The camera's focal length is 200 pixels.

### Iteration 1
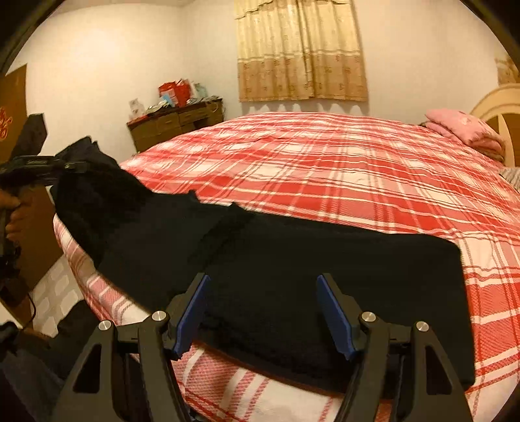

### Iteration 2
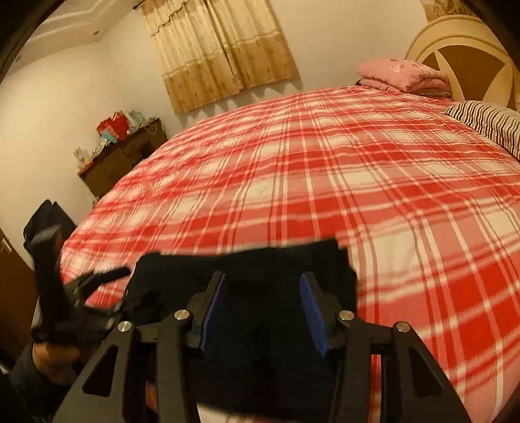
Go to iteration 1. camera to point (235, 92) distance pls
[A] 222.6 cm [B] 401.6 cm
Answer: [A] 222.6 cm
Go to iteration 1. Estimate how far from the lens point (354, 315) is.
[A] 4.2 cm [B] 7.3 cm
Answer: [B] 7.3 cm
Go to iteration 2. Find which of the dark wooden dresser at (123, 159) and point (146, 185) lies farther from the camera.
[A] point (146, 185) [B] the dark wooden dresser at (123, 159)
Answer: [B] the dark wooden dresser at (123, 159)
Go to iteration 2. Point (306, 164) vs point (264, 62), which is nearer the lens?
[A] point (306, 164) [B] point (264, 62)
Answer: [A] point (306, 164)
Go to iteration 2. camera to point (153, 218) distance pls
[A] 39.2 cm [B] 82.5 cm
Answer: [A] 39.2 cm
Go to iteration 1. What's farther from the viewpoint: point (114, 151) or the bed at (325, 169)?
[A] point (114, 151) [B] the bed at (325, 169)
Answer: [A] point (114, 151)
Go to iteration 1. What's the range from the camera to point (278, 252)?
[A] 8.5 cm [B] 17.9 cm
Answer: [B] 17.9 cm
